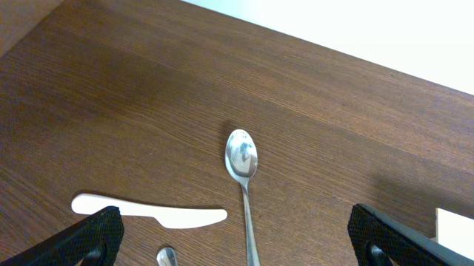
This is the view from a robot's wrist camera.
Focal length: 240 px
Query: How much reach is still needed along the approach axis to get level with the spoon at (241, 148)?
Result: ~18.7 centimetres
Query: side-to-side offset of the white knife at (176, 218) from fingertips
Result: 7.0 centimetres to the left
Query: What left-right shift would put the TCP in line with the spoon at (241, 148)?
Result: 0.4 centimetres to the right
